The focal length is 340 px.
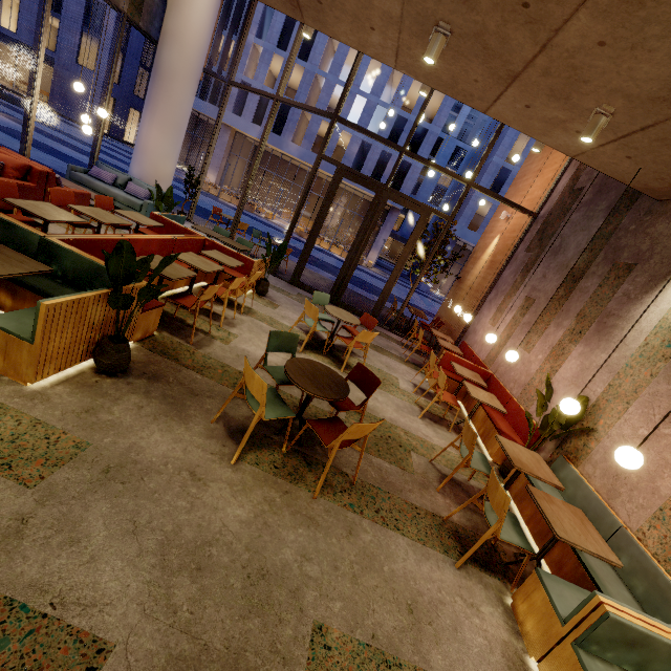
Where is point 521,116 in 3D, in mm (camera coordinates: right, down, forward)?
(2602, -3057, 4691)

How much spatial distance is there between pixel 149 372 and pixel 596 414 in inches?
222

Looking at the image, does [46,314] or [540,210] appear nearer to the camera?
[46,314]

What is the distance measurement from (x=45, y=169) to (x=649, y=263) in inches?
396

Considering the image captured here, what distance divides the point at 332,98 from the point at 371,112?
256 inches

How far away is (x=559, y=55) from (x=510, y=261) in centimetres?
665

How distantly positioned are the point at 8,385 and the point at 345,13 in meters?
5.55

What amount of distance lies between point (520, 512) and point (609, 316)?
320cm

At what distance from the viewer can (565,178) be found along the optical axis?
332 inches

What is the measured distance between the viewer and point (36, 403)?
108 inches

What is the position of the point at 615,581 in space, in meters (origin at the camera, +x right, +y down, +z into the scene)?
(2.69, 2.36, 3.22)

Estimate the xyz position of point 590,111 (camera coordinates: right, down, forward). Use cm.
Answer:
(297, -260, 390)

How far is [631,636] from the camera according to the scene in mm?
2262

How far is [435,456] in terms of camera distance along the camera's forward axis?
450 cm

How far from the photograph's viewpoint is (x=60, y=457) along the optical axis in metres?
2.42

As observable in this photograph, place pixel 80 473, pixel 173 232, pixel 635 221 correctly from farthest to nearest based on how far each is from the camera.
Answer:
pixel 173 232 → pixel 635 221 → pixel 80 473

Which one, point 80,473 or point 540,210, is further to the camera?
point 540,210

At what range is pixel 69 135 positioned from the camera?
73.6ft

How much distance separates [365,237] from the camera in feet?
31.3

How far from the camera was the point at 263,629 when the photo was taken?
6.64ft

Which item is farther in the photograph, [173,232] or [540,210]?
[540,210]

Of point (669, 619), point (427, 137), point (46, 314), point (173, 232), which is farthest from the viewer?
point (427, 137)

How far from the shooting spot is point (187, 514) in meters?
2.45
